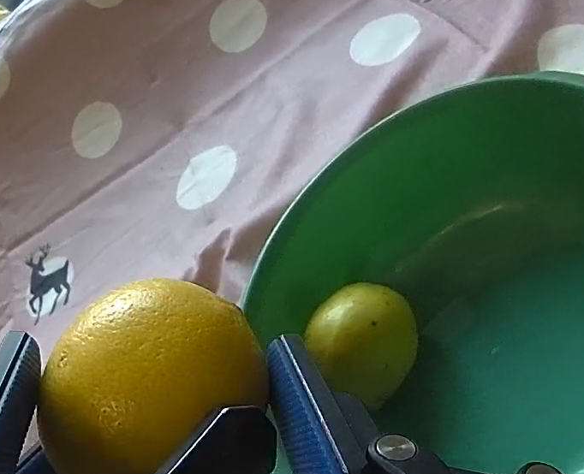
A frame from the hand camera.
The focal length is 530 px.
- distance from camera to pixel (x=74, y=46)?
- Measured from the camera, pixel (x=74, y=46) is 56.7cm away.
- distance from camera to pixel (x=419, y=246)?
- Measured from the camera, pixel (x=419, y=246) is 28.2cm away.
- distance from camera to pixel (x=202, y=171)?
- Measured from the camera, pixel (x=202, y=171) is 46.7cm away.
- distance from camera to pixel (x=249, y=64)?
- Measured from the camera, pixel (x=249, y=64) is 51.5cm away.
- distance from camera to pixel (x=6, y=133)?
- Measured from the camera, pixel (x=6, y=133) is 58.1cm away.
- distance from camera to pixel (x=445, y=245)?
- Measured from the camera, pixel (x=445, y=245) is 27.7cm away.
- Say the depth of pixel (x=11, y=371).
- In camera coordinates, pixel (x=11, y=371) has a depth of 9.2cm.
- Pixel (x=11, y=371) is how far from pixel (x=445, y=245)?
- Measured point to point, pixel (x=445, y=245) and pixel (x=11, y=371) are 23.2cm apart.
